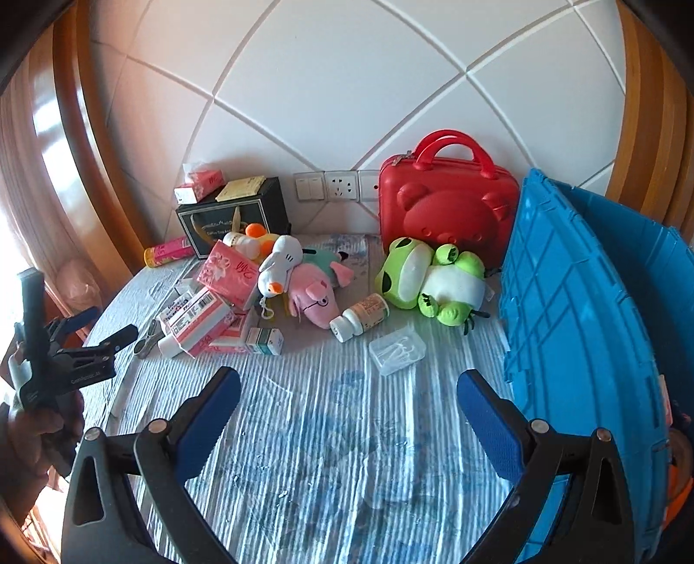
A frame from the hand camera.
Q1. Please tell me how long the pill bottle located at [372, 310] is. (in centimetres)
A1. approximately 11 cm

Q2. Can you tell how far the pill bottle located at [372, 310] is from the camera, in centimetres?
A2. approximately 47 cm

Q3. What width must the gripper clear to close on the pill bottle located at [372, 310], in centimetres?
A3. approximately 5 cm

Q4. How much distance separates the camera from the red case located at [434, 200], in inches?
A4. approximately 18 in

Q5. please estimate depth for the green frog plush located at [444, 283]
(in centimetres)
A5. approximately 45 cm

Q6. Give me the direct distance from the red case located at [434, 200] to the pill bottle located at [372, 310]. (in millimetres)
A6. approximately 235 mm

